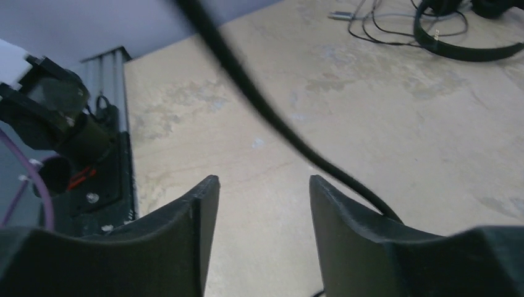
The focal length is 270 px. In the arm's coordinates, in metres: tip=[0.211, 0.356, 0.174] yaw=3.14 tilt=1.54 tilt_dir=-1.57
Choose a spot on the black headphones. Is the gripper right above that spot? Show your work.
Black headphones: at (484, 55)
Going straight down, the gripper lands at: (295, 261)
Gap right in the picture: about 0.289 m
Gap up in the picture: about 0.259 m
Picture right, in the arm's axes = (cos(yaw), sin(yaw)) = (cos(3.14), sin(3.14)) = (-1.000, 0.002)
Picture up, in the arm's axes = (-sin(yaw), cos(yaw)) = (-0.002, -1.000)
Move = gap right * picture right + gap up * picture up = 0.289 * (-1.000, 0.002) + 0.259 * (-0.002, -1.000) = (-0.290, -0.258) m
Target = tip + move = (0.211, 0.356) + (-0.290, -0.258) = (-0.079, 0.098) m
Length of the move = sqrt((-0.290)^2 + (-0.258)^2) = 0.388 m
Lined up (within 0.02 m)? 0.388 >= 0.02, so no
